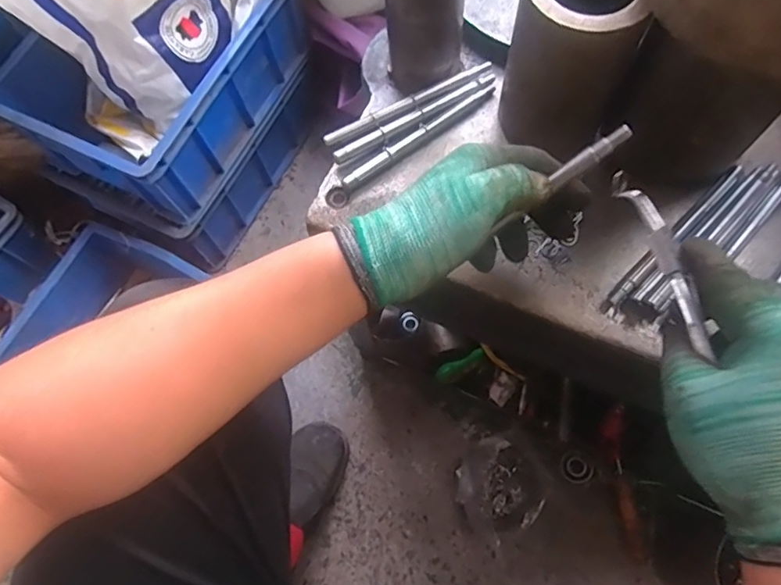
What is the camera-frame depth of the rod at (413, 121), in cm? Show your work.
Edge pixels: (334, 161), (495, 76)
Actual size across the line of sight ≈ 15.9 cm
Apparent size = √((495 - 334)² + (161 - 76)²) = 182 px
Focal length ≈ 530 px
Depth = focal length × actual size / apparent size = 530 × 15.9 / 182 = 46.3 cm
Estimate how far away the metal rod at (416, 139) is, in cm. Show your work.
Edge pixels: (341, 188), (495, 86)
Actual size across the line of sight ≈ 16.1 cm
Apparent size = √((495 - 341)² + (188 - 86)²) = 185 px
Depth = focal length × actual size / apparent size = 530 × 16.1 / 185 = 46.1 cm
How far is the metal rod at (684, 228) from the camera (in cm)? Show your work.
Edge pixels: (741, 167), (602, 312)
Actual size across the line of sight ≈ 16.1 cm
Apparent size = √((741 - 602)² + (312 - 167)²) = 201 px
Depth = focal length × actual size / apparent size = 530 × 16.1 / 201 = 42.5 cm
